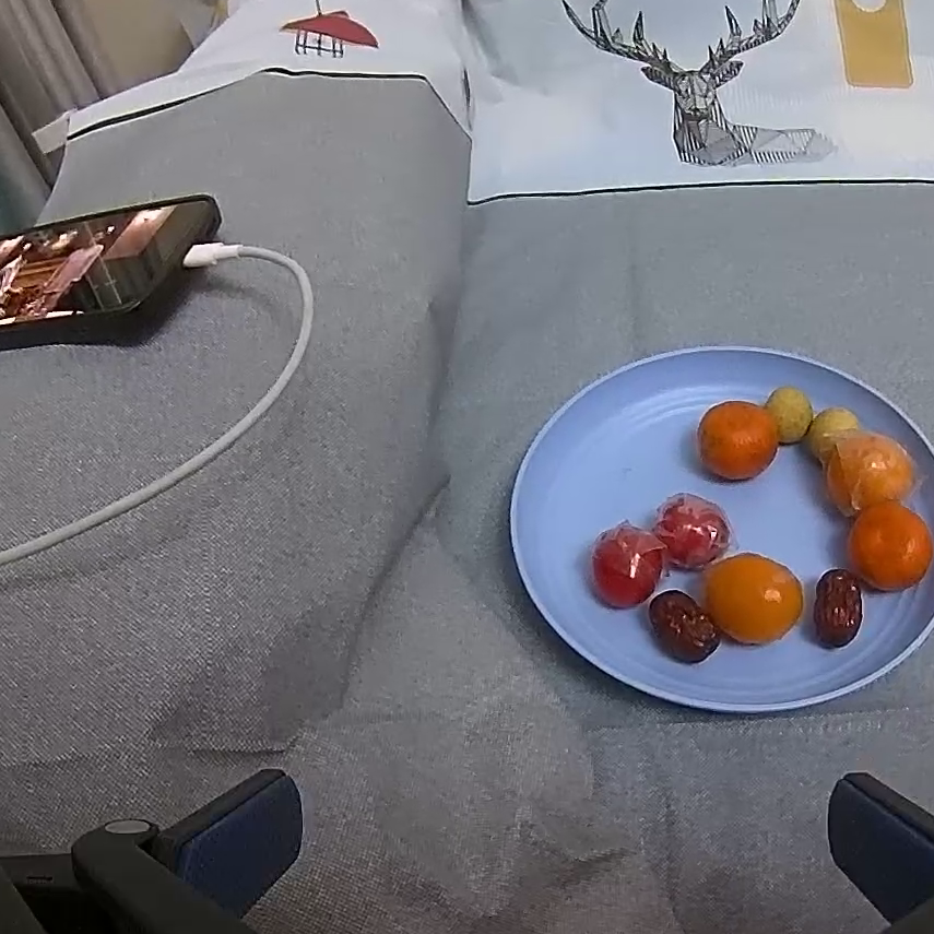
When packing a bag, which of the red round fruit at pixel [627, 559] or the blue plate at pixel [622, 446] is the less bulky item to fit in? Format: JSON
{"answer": "the red round fruit"}
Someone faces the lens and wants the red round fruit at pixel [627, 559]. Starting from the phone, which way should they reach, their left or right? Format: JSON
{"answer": "left"}
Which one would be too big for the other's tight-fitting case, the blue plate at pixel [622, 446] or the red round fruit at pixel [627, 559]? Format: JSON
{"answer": "the blue plate"}
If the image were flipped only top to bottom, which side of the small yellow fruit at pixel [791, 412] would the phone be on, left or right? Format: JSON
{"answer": "left"}
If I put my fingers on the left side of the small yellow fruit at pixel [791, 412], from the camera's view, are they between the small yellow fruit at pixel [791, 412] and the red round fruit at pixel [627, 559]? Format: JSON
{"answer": "yes"}
